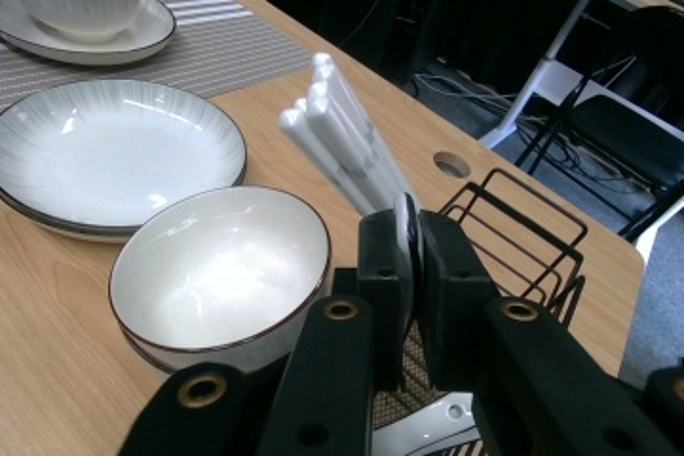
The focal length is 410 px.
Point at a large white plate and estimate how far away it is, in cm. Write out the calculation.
Position in the image: (103, 149)
Opposite edges: (8, 202), (207, 103)
Apparent size = √((207 − 8)² + (202 − 103)²) = 222 px
True size ≈ 17.8 cm
Depth = focal length × true size ÷ apparent size = 410 × 17.8 ÷ 222 = 32.9 cm
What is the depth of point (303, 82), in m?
0.536
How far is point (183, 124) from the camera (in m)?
0.385
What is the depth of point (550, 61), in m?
1.632
